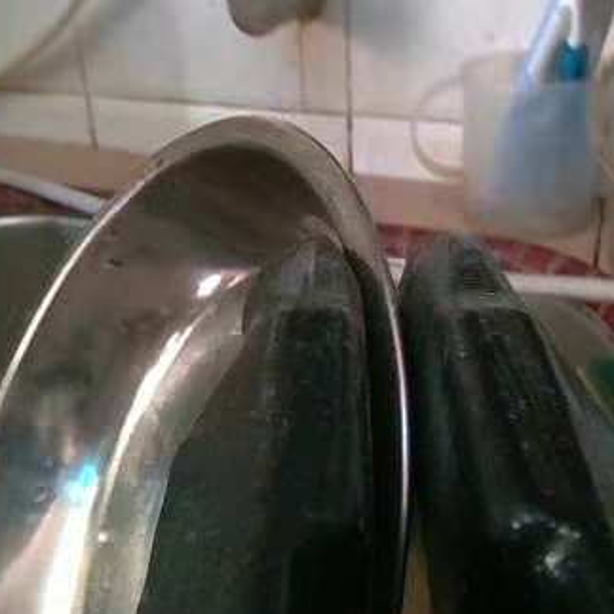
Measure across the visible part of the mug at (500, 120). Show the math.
Actual size ≈ 8.7 cm
Edge pixels: (494, 55), (511, 233)
Size in the image = sqrt((511 - 494)^2 + (233 - 55)^2) = 179 px
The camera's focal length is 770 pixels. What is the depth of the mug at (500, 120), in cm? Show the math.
Depth = focal length * actual size / size in the image = 770 * 8.7 / 179 = 37.4 cm
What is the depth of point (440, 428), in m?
0.068
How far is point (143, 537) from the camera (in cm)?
17.8
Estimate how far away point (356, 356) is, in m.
0.072
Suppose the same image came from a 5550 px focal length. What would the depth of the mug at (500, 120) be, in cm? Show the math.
Depth = focal length * actual size / size in the image = 5550 * 8.7 / 179 = 269.7 cm
